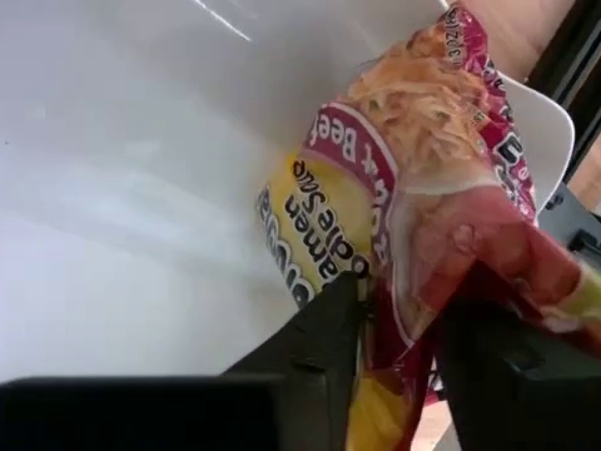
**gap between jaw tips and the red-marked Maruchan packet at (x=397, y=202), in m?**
0.027 meters

